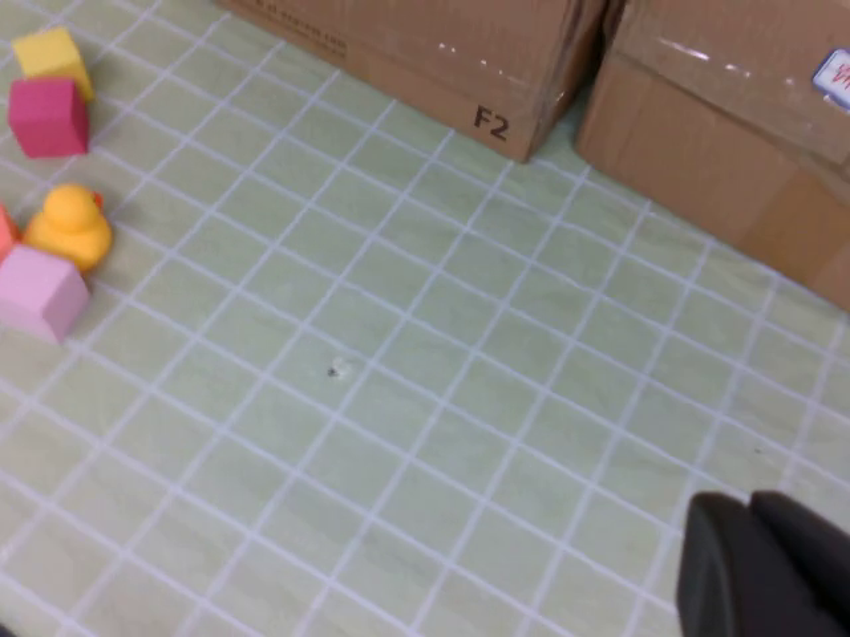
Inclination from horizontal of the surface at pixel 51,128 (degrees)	89°
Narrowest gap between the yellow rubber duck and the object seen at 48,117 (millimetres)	57 millimetres
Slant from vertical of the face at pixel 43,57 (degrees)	89°
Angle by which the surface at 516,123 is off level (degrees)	85°
